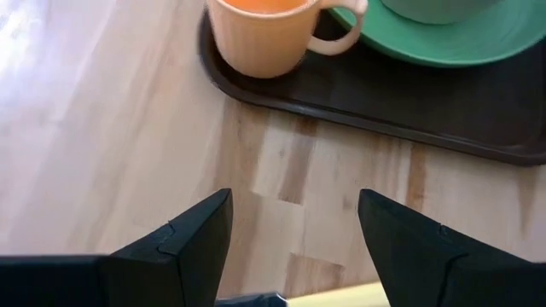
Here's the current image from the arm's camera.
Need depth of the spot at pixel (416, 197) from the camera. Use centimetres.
Around 24.2 centimetres
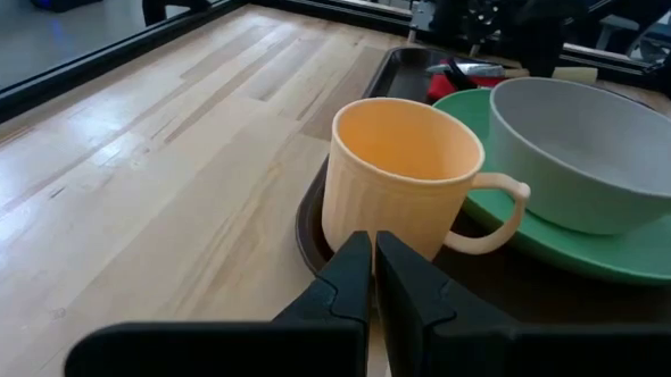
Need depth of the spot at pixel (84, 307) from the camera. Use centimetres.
Around 20.7 centimetres
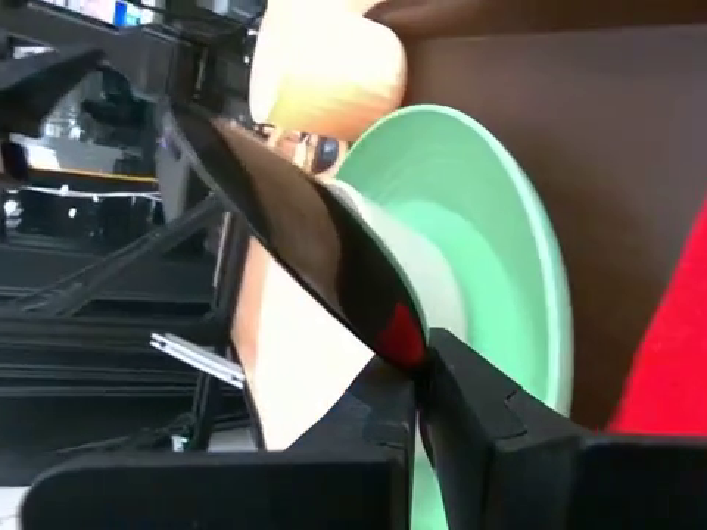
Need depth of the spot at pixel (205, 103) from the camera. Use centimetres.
Around 59.8 centimetres
